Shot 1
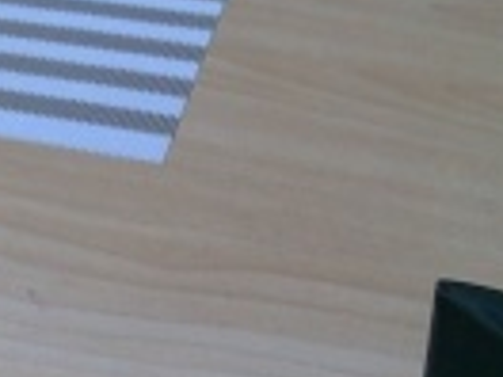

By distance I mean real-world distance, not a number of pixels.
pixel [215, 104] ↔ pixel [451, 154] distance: 8.0 cm
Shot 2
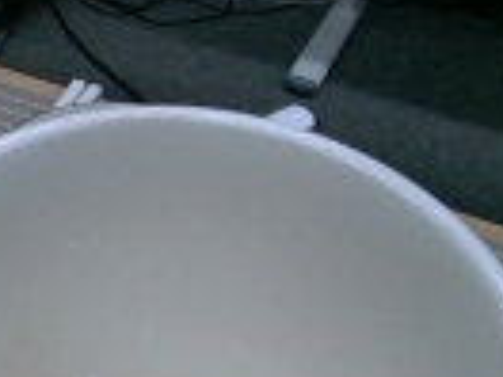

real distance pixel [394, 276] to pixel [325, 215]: 1.0 cm
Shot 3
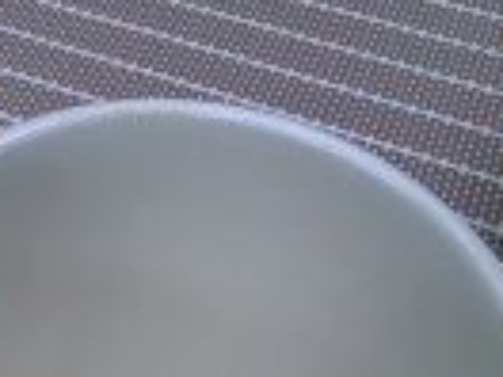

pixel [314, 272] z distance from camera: 9.8 cm
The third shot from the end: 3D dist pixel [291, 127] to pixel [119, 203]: 6.9 cm
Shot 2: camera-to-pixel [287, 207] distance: 9.9 cm
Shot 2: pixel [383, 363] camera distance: 9.7 cm
